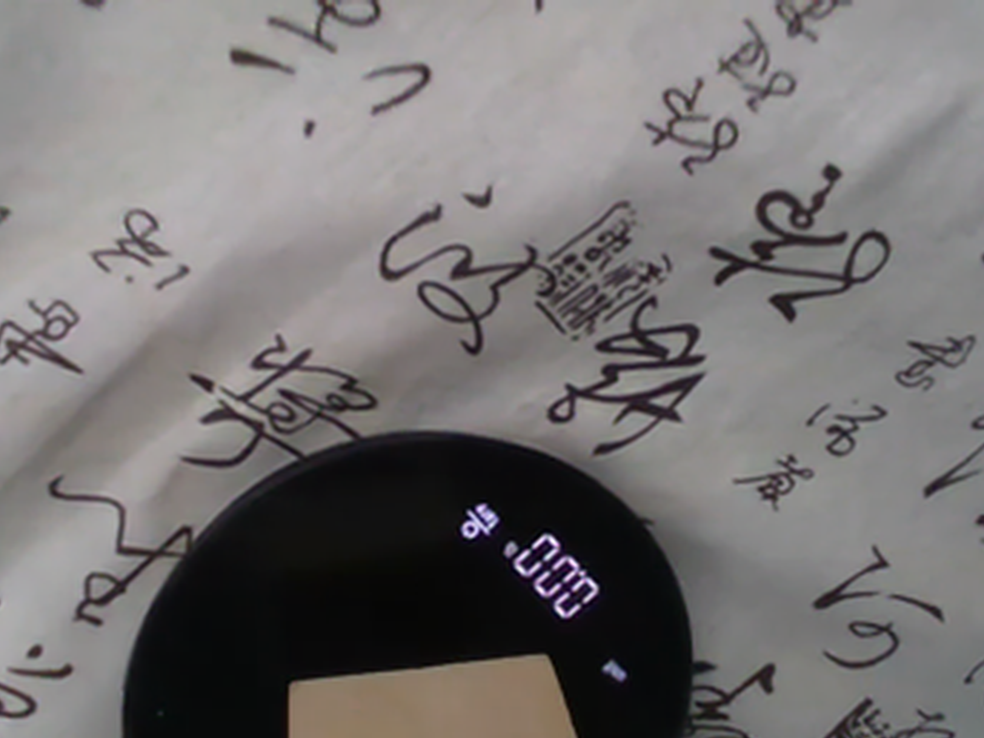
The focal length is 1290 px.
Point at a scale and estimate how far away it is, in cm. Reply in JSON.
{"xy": [421, 553], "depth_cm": 30.8}
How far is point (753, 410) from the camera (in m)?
0.33
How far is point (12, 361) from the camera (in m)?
0.29
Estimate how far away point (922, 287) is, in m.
0.32
